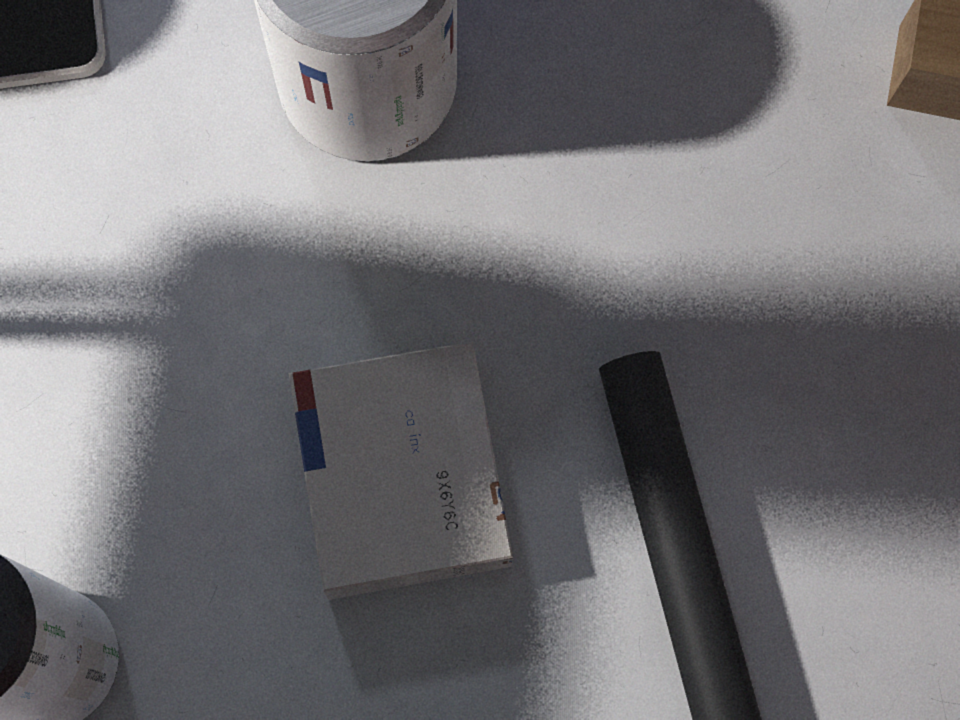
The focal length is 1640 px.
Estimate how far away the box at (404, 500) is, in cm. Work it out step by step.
True span ≈ 8.6 cm
Endpoints: (379, 357), (419, 582)
Apparent span = √((419 − 379)² + (582 − 357)²) = 229 px
Depth = focal length × true span ÷ apparent span = 1640 × 8.6 ÷ 229 = 61.6 cm
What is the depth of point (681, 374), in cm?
65.1
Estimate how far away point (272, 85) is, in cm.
68.0
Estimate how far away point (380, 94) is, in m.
0.606
